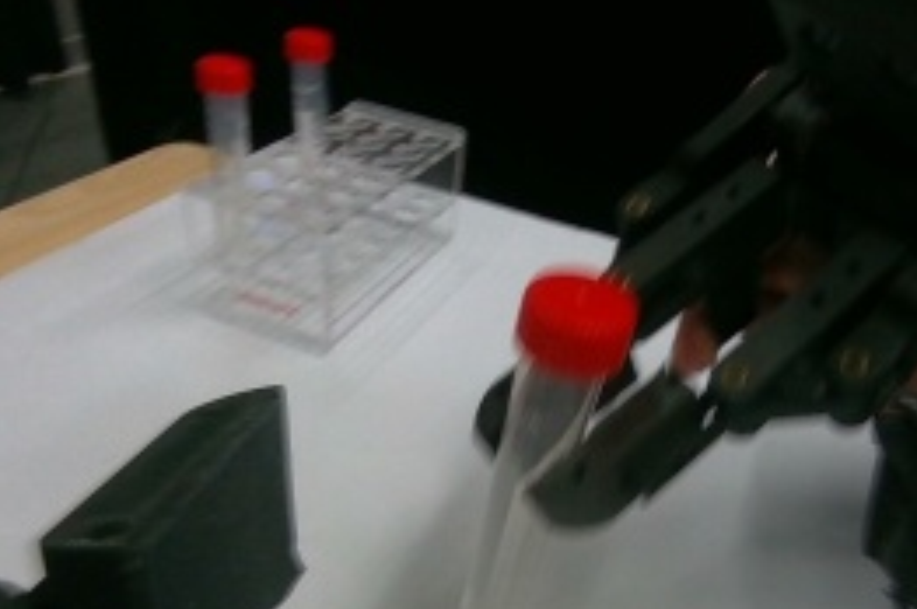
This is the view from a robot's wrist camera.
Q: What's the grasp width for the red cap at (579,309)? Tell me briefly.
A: A gripper closing on the red cap at (579,309) needs an opening of about 2 cm.
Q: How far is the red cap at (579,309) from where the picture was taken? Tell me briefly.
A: Relative to the camera, the red cap at (579,309) sits at a depth of 13 cm.
